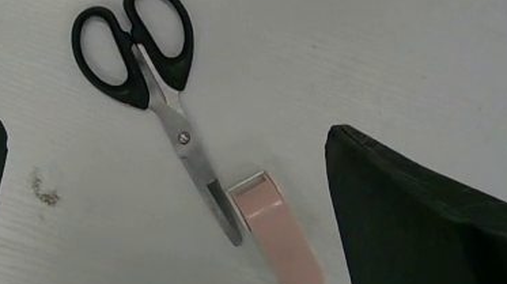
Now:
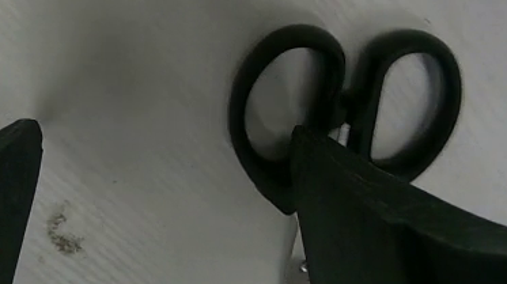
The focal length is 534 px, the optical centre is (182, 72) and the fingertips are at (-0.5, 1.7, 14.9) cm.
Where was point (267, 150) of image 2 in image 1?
[115, 81]
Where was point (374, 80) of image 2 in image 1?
[131, 17]
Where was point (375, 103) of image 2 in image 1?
[143, 28]
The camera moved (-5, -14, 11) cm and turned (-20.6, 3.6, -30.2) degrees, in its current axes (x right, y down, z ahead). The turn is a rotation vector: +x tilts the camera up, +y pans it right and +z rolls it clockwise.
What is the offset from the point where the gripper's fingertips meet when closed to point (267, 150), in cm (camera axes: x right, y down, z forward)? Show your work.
In image 1: (115, 81)
Lens distortion: small
Without the rotation = (115, 81) rotated by (20.6, -3.6, 30.2) degrees = (133, -159)
Shift in y = -159 - 150 = -309 px
Pixels from centre = -159 - 72 = -231 px
Depth = (focal length * move down - pixels from centre * move ahead) / shift = (534 * (-14) - (-231) * 11) / (-309) = (-7476 - (-2541)) / (-309) = -4935 / (-309) = 16.0 cm
Right of the camera = (x - centre x) * depth / focal length = (267 - 182) * 16.0 / 534 = 2.5 cm
Down from the camera = (y - centre y) * depth / focal length = (150 - 72) * 16.0 / 534 = 2.3 cm
From the fingertips = (right, down, depth) - fingertips = (2.5, 2.3, 16.0) - (-0.5, 1.7, 14.9) = (3.0, 0.6, 1.1) cm
If I closed now, would that point be between the fingertips? maybe
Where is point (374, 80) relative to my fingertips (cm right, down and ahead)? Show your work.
In image 1: (131, 17)
Lens distortion: small
Without the rotation = (131, 17) rotated by (20.6, -3.6, 30.2) degrees = (183, -217)
Shift in y = -217 - 80 = -297 px
Pixels from centre = -217 - 72 = -289 px
Depth = (focal length * move down - pixels from centre * move ahead) / shift = (534 * (-14) - (-289) * 11) / (-297) = (-7476 - (-3179)) / (-297) = -4297 / (-297) = 14.5 cm
Right of the camera = (x - centre x) * depth / focal length = (374 - 182) * 14.5 / 534 = 5.2 cm
Down from the camera = (y - centre y) * depth / focal length = (80 - 72) * 14.5 / 534 = 0.2 cm
From the fingertips = (right, down, depth) - fingertips = (5.2, 0.2, 14.5) - (-0.5, 1.7, 14.9) = (5.7, -1.5, -0.4) cm
If I closed now, would that point be between the fingertips? no
